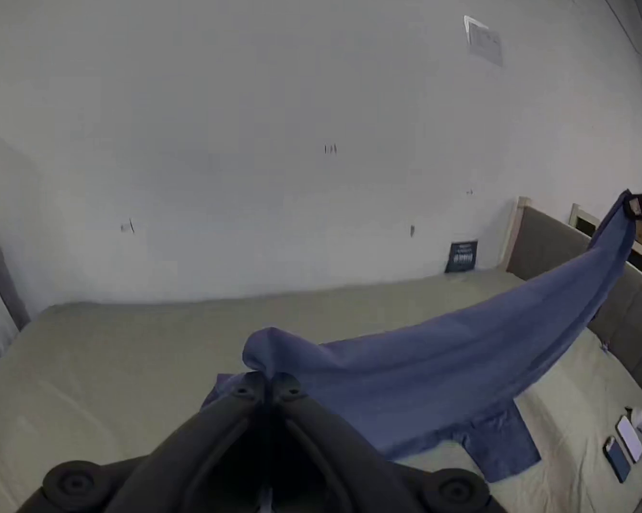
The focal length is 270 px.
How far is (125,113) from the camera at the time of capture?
0.547 m

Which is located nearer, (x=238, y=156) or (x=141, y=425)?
(x=141, y=425)

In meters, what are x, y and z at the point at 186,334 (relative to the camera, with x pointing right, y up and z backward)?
(-0.359, -0.216, -0.657)

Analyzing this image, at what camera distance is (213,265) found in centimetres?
81.7

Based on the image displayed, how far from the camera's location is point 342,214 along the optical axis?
34.52 inches

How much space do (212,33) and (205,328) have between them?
2.727 ft

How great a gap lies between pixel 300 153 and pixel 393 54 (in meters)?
0.454

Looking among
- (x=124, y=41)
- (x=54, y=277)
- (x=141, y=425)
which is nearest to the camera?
(x=141, y=425)

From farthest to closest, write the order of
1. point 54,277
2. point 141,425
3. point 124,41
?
point 54,277 > point 124,41 > point 141,425

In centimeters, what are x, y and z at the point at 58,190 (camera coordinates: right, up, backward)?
(-79.7, 22.0, -55.2)

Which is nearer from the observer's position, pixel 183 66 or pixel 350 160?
pixel 183 66

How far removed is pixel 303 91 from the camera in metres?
0.678

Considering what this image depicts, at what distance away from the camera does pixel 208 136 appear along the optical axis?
0.655 m

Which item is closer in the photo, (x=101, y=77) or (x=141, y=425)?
(x=141, y=425)

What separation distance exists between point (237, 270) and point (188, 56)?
0.669m

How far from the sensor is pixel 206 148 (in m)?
0.667

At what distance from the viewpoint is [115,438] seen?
0.338 metres

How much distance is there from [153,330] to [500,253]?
148.1 cm

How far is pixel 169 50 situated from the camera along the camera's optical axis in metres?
0.512

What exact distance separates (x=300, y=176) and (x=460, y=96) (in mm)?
682

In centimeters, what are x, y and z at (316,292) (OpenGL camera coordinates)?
(-1.2, -12.3, -92.1)

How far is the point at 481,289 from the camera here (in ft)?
3.202

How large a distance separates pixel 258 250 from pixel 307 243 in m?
0.160
